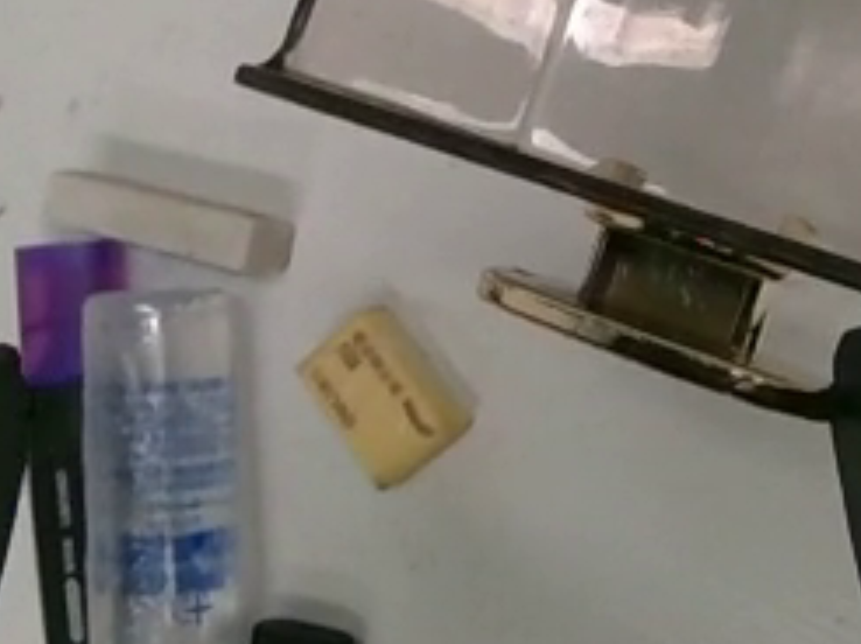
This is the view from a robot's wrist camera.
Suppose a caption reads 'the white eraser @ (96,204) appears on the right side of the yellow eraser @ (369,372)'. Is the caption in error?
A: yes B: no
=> A
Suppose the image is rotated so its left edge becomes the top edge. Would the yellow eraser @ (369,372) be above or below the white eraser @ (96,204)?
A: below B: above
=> A
